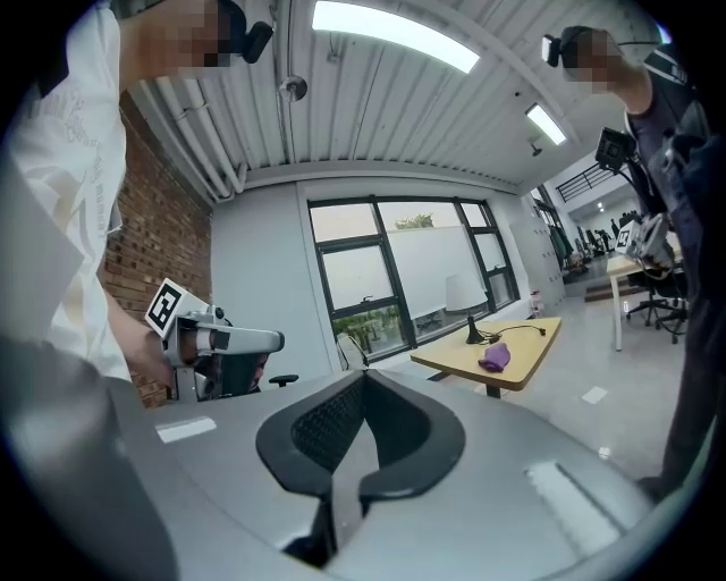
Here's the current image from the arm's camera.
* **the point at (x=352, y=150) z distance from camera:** 1.75 m
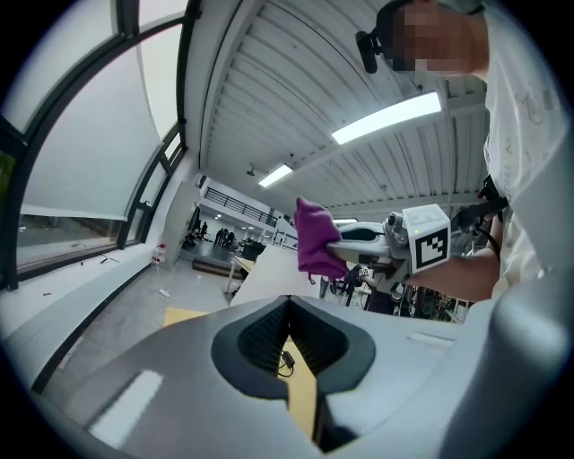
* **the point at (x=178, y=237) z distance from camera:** 2.31 m
